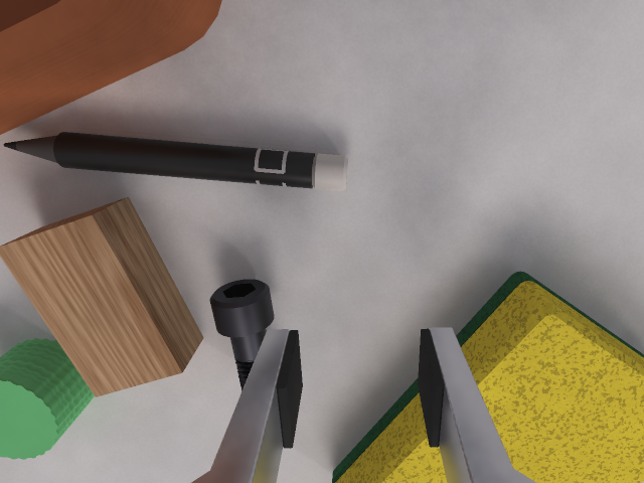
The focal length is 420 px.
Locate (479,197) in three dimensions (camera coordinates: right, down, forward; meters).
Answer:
(0.049, -0.014, 0.128)

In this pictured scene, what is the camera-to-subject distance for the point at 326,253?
13.9 centimetres

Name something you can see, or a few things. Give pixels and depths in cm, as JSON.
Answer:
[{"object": "block", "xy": [106, 297], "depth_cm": 12.8}, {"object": "cap", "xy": [22, 400], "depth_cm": 14.2}, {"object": "pen", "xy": [189, 160], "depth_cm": 12.1}, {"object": "sponge", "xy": [545, 400], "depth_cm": 12.3}, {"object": "bolt", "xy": [243, 319], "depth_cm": 12.9}]

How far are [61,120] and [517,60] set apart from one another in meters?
0.133

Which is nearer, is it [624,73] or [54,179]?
[624,73]

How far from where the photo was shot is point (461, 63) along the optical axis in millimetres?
115

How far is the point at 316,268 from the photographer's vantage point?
5.55 inches

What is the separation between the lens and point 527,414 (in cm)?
12.5

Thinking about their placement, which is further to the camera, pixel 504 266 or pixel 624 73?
pixel 504 266

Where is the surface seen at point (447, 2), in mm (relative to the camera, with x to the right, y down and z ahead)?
(34, -64, 110)

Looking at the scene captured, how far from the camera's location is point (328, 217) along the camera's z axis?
5.29 inches

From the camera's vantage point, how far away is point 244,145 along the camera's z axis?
129mm

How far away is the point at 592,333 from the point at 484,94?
0.075m

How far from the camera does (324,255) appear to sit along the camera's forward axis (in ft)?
0.456

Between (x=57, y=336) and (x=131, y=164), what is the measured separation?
0.058 m

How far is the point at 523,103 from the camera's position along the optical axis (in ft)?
0.384

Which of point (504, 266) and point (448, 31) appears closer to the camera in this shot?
point (448, 31)
